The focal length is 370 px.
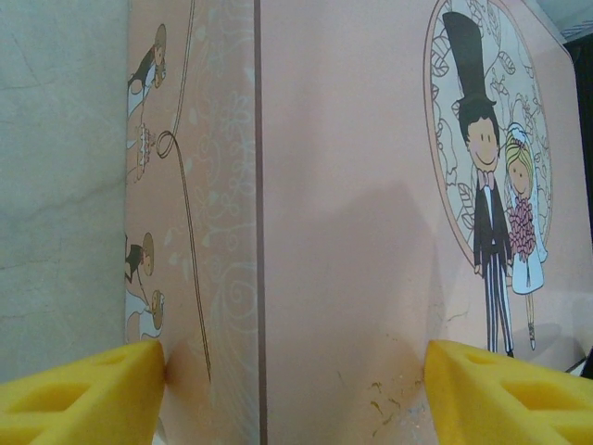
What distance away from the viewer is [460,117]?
12.0cm

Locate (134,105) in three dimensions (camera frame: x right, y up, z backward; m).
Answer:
(-0.053, 0.040, -0.122)

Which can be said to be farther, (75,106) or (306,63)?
(75,106)

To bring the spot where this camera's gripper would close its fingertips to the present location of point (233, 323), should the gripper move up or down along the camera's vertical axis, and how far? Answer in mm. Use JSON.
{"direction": "up", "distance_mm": 17}

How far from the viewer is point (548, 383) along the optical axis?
0.069 metres

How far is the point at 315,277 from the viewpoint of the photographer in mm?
76

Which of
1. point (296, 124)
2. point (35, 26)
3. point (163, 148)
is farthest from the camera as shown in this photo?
point (35, 26)

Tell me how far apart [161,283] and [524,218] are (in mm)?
146

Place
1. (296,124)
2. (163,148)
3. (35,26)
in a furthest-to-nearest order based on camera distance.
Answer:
1. (35,26)
2. (163,148)
3. (296,124)

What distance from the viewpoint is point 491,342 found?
123 mm

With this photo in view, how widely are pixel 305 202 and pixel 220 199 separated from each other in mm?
17

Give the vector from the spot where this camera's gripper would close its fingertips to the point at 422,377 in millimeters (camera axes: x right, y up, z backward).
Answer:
(34, -5, -2)

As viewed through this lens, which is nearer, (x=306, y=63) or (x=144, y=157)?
(x=306, y=63)

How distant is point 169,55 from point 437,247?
9.1cm

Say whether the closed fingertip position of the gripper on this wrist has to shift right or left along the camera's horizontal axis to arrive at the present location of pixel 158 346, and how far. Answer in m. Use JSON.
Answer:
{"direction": "left", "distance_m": 0.033}

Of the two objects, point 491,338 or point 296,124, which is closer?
point 296,124

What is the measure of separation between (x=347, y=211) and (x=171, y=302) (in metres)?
0.049

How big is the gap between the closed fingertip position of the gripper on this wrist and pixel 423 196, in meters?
0.057

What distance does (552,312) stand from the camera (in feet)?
0.556

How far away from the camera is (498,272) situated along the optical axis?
13.1 centimetres

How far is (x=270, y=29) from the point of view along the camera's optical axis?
0.240ft

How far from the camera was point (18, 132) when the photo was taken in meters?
0.113

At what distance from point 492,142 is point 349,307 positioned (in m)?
0.097

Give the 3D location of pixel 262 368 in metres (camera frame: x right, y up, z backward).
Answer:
(-0.005, -0.026, -0.066)

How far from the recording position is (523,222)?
15.1 centimetres

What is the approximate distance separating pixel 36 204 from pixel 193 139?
0.224 feet

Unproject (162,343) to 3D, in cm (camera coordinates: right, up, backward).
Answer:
(-3.3, -3.1, -9.4)
